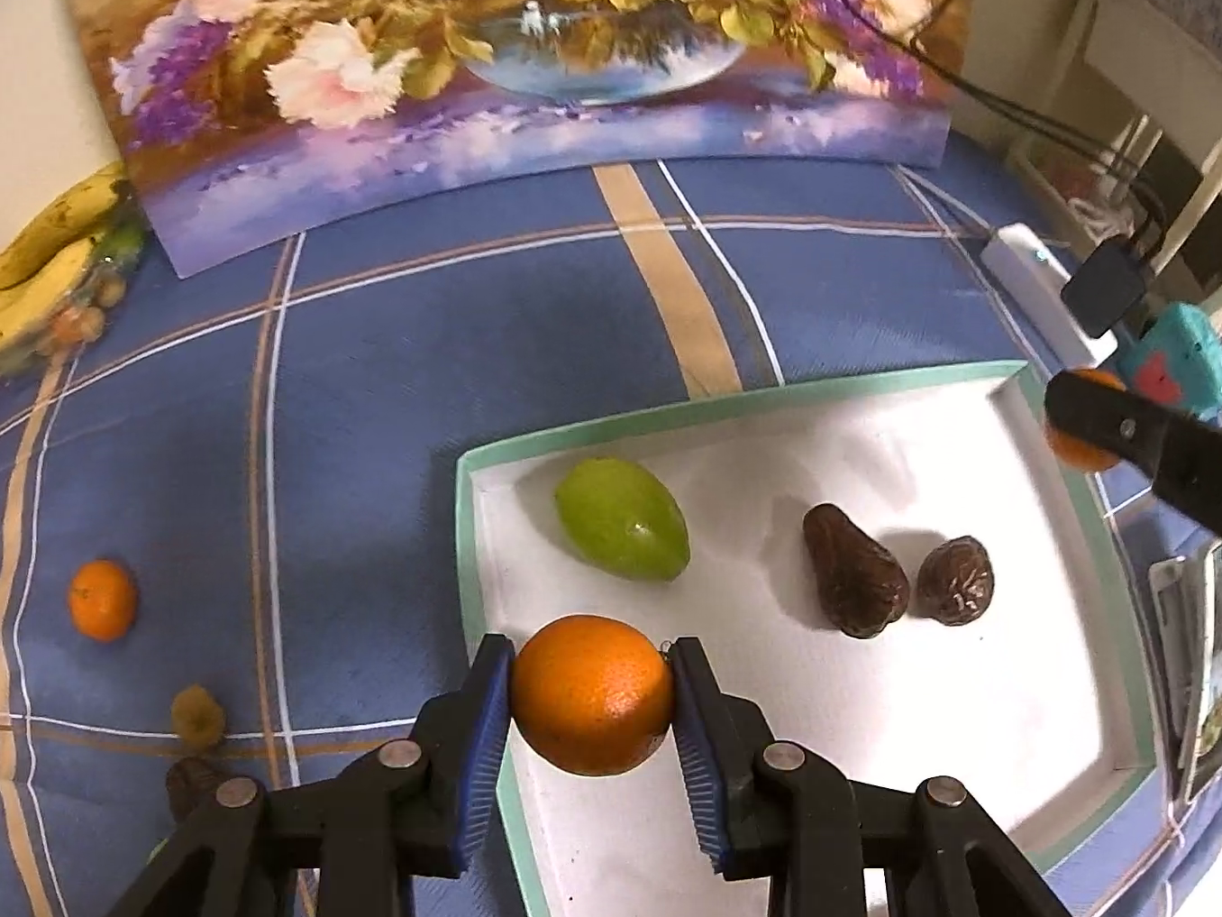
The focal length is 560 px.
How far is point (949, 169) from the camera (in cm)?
33.6
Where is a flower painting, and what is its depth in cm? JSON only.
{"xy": [427, 54], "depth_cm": 22.6}
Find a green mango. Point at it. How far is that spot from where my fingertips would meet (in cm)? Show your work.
Where the fingertips would meet: at (581, 645), depth ≈ 13.1 cm
Green mango: at (622, 518), depth ≈ 18.4 cm
Forward = object depth − fingertip depth = 18.4 − 13.1 = 5.3 cm
Right of the fingertips ≈ 1.4 cm
Down from the fingertips ≈ -2.9 cm
Distance = √(forward² + right² + down²) = √(5.3² + 1.4² + (-2.9)²) = 6.2 cm
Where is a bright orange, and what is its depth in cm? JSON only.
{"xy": [592, 689], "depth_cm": 9.9}
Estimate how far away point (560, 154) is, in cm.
29.8
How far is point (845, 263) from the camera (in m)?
0.27
